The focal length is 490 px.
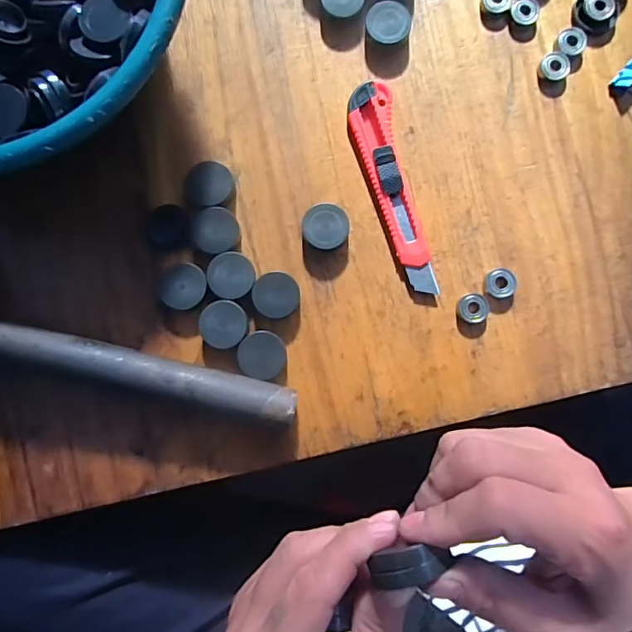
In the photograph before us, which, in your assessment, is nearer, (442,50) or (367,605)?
(367,605)

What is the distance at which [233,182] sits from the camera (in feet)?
1.146

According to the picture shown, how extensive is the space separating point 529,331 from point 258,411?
0.200 meters

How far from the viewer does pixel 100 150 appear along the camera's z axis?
0.350 meters

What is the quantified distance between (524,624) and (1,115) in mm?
383

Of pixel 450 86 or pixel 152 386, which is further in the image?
pixel 450 86

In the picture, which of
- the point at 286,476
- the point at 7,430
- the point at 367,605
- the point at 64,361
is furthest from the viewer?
the point at 286,476

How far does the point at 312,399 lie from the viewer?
346 mm

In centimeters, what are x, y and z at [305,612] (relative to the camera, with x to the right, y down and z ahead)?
(-0.4, 10.8, 18.1)

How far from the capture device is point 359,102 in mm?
351

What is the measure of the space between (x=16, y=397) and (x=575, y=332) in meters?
0.397

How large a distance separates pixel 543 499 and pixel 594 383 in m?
0.212

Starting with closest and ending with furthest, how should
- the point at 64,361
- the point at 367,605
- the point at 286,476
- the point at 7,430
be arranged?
the point at 367,605
the point at 64,361
the point at 7,430
the point at 286,476

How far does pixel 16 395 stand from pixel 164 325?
112 mm

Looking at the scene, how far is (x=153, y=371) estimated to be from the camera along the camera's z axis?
0.315 metres

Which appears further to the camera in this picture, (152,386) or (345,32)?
(345,32)

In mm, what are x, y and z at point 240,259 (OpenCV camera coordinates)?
(-53, -40, 340)

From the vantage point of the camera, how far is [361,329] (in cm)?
34.9

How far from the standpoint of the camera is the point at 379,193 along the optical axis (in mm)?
348

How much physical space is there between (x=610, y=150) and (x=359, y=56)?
201mm

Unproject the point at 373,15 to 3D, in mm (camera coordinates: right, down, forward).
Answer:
(42, -221, 353)

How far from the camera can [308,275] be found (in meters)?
0.352

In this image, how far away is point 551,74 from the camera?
1.178 ft
